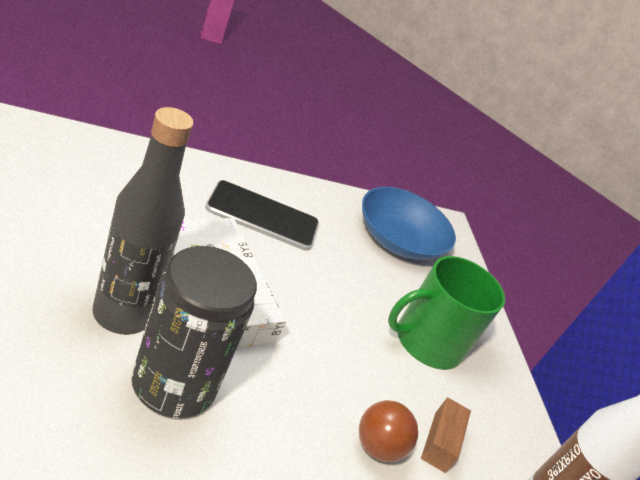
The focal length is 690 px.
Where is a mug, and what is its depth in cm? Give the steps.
Location: (443, 318)
Edge pixels: (411, 355), (479, 265)
Apparent size = sqrt((479 - 411)^2 + (355 - 265)^2) = 113 px
Real size: about 13.0 cm
Distance = focal length * real size / apparent size = 690 * 13.0 / 113 = 79.4 cm
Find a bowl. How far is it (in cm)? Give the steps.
Location: (407, 223)
Edge pixels: (362, 202), (452, 247)
Apparent size = sqrt((452 - 362)^2 + (247 - 202)^2) = 101 px
Real size: about 13.6 cm
Distance = focal length * real size / apparent size = 690 * 13.6 / 101 = 92.9 cm
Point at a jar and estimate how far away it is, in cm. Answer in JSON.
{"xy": [193, 330], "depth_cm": 53.7}
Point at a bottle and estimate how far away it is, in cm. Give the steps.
Location: (144, 229)
Edge pixels: (113, 213), (180, 228)
Apparent size = sqrt((180 - 113)^2 + (228 - 213)^2) = 69 px
Real size: about 5.8 cm
Distance = focal length * real size / apparent size = 690 * 5.8 / 69 = 58.0 cm
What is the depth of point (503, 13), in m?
2.994
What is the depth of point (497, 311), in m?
0.738
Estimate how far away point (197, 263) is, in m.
0.558
